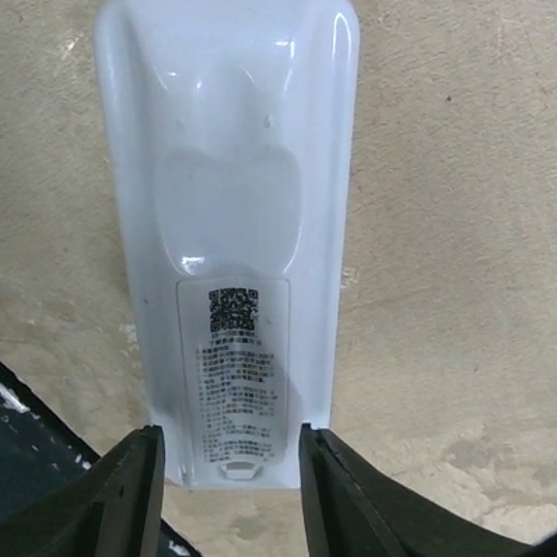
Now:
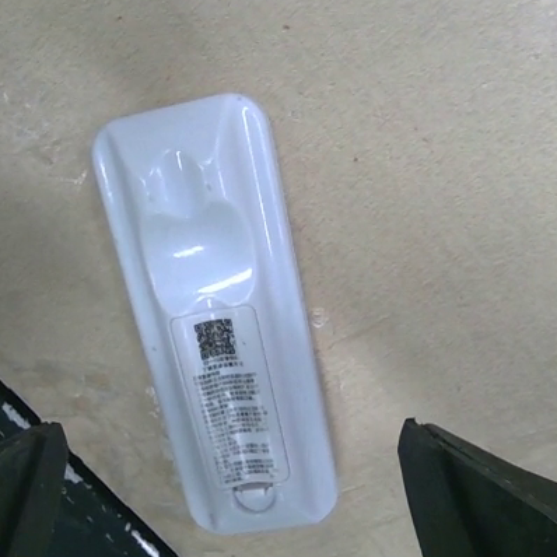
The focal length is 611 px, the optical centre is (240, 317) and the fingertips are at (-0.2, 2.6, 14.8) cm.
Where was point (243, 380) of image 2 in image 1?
[257, 361]
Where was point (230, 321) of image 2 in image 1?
[256, 292]
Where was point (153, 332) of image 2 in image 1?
[149, 284]
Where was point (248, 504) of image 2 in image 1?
[229, 475]
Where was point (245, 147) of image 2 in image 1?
[327, 74]
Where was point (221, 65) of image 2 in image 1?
out of view
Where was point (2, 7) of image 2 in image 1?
out of view
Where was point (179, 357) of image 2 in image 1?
[180, 322]
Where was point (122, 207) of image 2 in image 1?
[132, 123]
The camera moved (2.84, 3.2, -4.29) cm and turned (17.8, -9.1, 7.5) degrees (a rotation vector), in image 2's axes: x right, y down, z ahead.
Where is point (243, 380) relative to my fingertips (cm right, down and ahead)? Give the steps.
Match in image 1: (257, 361)
Lens distortion: small
With the camera's turn undone = (257, 361) rotated by (-17.8, 9.1, -7.5) degrees = (380, 556)
Disparity in y = 556 - 380 = 176 px
Pixels from centre = 556 - 317 = 239 px
Depth = (focal length * move down - pixels from centre * move ahead) / disparity = (611 * 3.2 - 239 * (-4.29)) / 176 = (1955.2 - (-1025.31)) / 176 = 2980.51 / 176 = 16.9 cm
Right of the camera = (x - centre x) * depth / focal length = (243 - 240) * 16.9 / 611 = 0.1 cm
Down from the camera = (y - centre y) * depth / focal length = (380 - 317) * 16.9 / 611 = 1.7 cm
From the fingertips = (right, down, depth) - fingertips = (0.1, 1.7, 16.9) - (-0.2, 2.6, 14.8) = (0.3, -0.9, 2.1) cm
Between the fingers? no
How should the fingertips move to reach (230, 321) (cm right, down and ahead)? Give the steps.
Match in image 1: (256, 292)
Lens distortion: small
With the camera's turn undone = (256, 292) rotated by (-17.8, 9.1, -7.5) degrees = (367, 478)
Disparity in y = 478 - 321 = 157 px
Pixels from centre = 478 - 317 = 161 px
Depth = (focal length * move down - pixels from centre * move ahead) / disparity = (611 * 3.2 - 161 * (-4.29)) / 157 = (1955.2 - (-690.69)) / 157 = 2645.89 / 157 = 16.9 cm
Right of the camera = (x - centre x) * depth / focal length = (230 - 240) * 16.9 / 611 = -0.3 cm
Down from the camera = (y - centre y) * depth / focal length = (321 - 317) * 16.9 / 611 = 0.1 cm
From the fingertips = (right, down, depth) - fingertips = (-0.3, 0.1, 16.9) - (-0.2, 2.6, 14.8) = (-0.1, -2.5, 2.1) cm
Between the fingers? no
